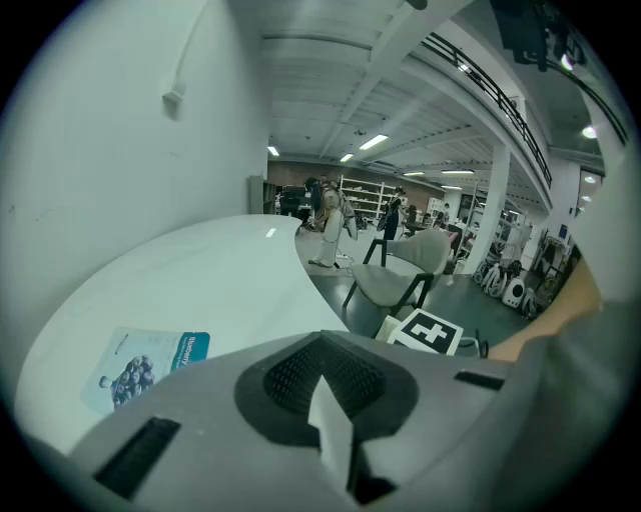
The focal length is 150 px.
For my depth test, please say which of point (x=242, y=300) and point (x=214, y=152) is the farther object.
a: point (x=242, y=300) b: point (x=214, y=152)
b
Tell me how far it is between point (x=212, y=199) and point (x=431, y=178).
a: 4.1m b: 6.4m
b
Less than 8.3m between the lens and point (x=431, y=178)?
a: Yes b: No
a
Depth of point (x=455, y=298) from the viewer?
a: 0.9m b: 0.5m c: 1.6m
c
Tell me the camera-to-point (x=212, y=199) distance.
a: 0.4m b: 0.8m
b
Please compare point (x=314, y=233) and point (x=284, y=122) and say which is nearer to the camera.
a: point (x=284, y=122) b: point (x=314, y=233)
a
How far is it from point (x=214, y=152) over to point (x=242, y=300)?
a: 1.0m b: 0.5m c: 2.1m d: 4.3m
a
